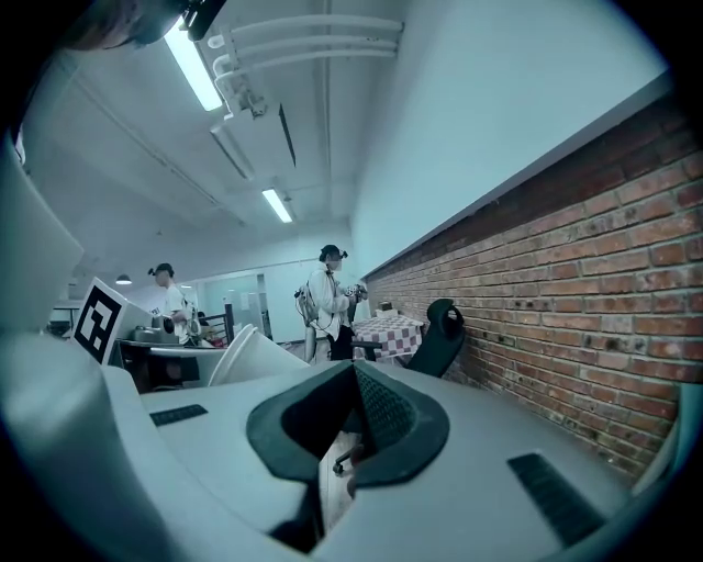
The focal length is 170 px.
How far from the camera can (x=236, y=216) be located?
3.437m

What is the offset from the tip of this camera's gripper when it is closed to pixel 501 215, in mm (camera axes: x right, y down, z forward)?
(655, -337, 456)

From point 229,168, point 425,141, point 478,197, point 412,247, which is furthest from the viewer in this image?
point 229,168

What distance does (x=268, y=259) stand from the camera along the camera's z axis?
397.0 cm

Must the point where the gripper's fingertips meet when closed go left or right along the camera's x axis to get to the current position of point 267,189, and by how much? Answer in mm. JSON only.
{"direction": "left", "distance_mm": 1337}

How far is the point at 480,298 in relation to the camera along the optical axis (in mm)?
769

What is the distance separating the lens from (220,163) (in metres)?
1.813

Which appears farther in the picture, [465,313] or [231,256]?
[231,256]

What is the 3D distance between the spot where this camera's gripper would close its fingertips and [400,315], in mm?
1973

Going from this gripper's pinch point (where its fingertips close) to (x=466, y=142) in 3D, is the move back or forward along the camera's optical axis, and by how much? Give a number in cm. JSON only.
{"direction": "forward", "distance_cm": 39.3}

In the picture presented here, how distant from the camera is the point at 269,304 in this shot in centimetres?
389.1

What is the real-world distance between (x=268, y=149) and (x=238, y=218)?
2931mm

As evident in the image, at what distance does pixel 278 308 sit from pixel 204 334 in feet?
5.803

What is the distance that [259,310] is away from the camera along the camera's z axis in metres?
3.914

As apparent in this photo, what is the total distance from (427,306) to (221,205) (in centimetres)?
418.7

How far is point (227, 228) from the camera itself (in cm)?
385.6

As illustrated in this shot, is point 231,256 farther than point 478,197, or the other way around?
point 231,256

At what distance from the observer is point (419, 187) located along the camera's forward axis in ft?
3.119

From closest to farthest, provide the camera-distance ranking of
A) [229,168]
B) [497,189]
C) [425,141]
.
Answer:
[497,189] → [425,141] → [229,168]

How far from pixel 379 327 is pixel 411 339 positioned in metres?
0.320

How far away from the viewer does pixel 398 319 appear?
1.735 m

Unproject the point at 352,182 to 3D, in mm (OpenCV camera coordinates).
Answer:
(-50, -1780, 2781)

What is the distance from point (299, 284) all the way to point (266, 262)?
106.1 cm

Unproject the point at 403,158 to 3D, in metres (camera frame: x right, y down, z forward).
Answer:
(0.361, -0.895, 1.037)

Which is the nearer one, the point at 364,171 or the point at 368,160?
the point at 368,160

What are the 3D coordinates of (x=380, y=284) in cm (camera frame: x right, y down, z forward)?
(43.2, 8.6, 274.0)

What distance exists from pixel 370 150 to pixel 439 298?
5.799 feet
